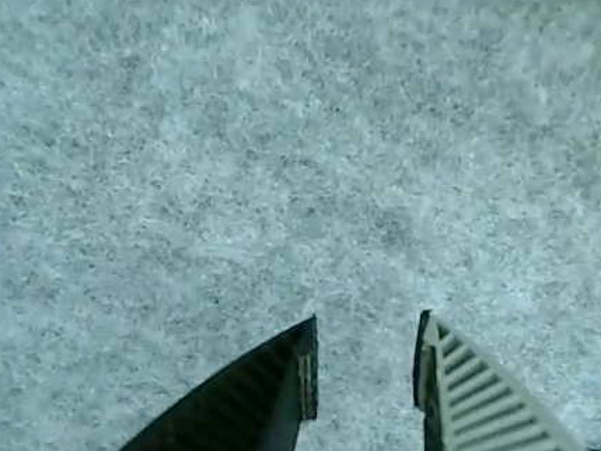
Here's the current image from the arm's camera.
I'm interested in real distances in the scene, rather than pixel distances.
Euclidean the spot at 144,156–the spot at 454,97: 70 millimetres.
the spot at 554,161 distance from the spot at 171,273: 94 millimetres.
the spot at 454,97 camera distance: 136 millimetres.
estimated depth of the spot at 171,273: 157 millimetres.
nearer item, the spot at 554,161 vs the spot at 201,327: The spot at 554,161.
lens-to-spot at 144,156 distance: 146 millimetres.
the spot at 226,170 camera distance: 146 millimetres.
